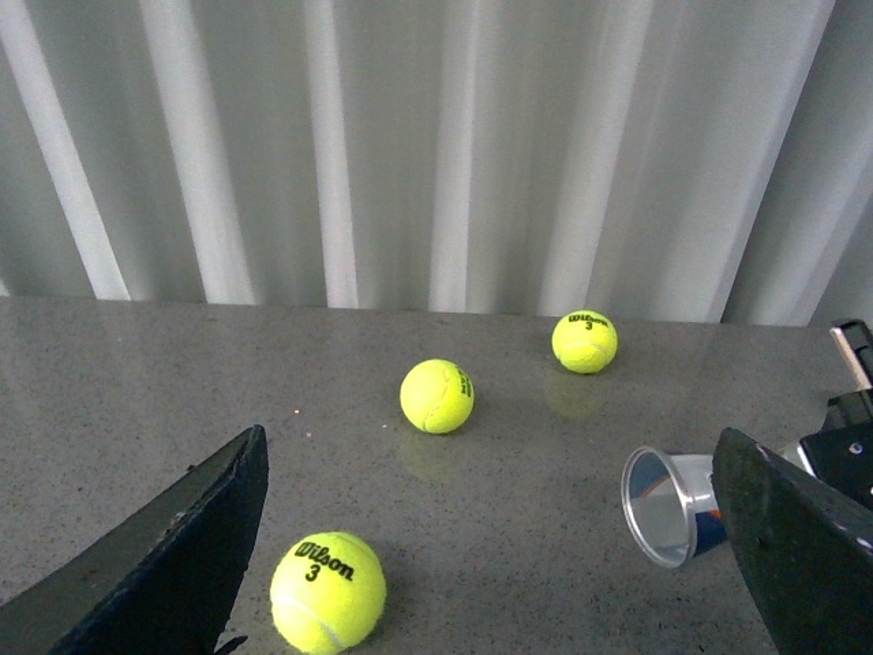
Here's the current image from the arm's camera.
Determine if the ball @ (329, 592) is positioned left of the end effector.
Yep
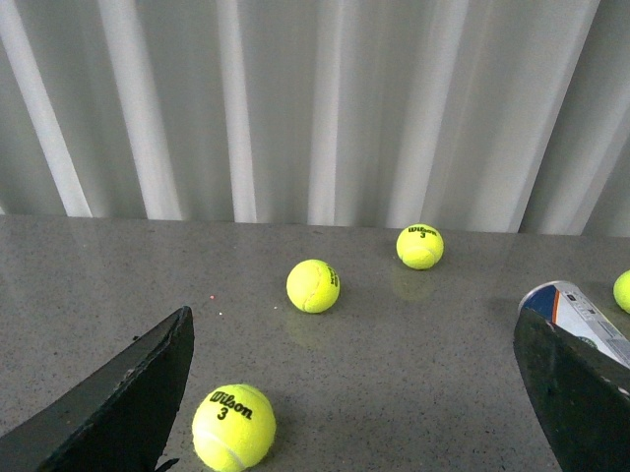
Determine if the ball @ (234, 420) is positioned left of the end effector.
Yep
